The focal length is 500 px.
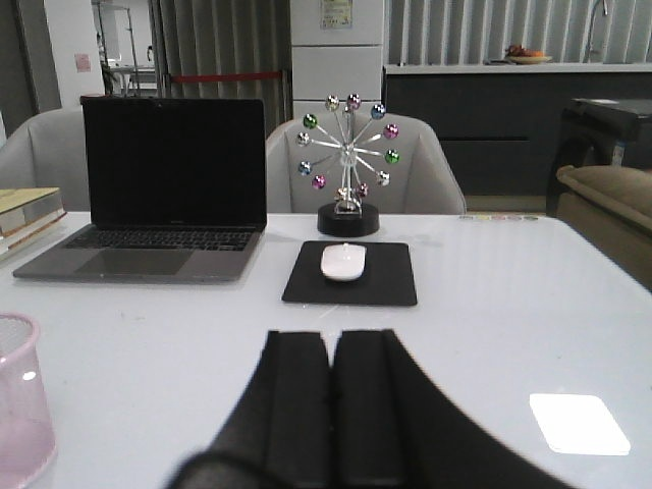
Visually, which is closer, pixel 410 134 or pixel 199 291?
pixel 199 291

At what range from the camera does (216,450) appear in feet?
0.25

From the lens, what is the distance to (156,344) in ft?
1.71

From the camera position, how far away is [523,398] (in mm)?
436

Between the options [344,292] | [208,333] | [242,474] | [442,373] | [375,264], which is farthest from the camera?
[375,264]

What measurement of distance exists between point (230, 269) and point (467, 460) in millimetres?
622

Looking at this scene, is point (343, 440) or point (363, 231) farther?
point (363, 231)

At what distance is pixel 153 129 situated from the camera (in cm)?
82.6

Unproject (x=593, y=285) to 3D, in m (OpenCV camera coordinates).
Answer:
(0.344, 0.067, 0.643)

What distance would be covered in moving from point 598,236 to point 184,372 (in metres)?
1.35

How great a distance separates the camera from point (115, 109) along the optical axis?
0.82 metres

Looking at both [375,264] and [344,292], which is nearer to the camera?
[344,292]

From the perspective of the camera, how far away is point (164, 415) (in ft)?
1.38

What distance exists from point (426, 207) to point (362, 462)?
0.95 metres

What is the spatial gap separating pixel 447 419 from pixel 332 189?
1023 mm

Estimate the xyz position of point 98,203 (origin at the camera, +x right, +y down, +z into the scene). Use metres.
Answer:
(-0.381, -0.050, 0.856)

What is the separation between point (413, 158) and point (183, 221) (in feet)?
1.57

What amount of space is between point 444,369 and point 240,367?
0.19 meters

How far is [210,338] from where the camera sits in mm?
531

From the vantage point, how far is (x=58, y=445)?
0.39 meters

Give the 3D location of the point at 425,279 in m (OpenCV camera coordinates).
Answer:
(0.135, 0.062, 0.663)

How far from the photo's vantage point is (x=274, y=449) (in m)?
0.08

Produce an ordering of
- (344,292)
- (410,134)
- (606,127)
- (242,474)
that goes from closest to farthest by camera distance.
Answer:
(242,474)
(344,292)
(410,134)
(606,127)
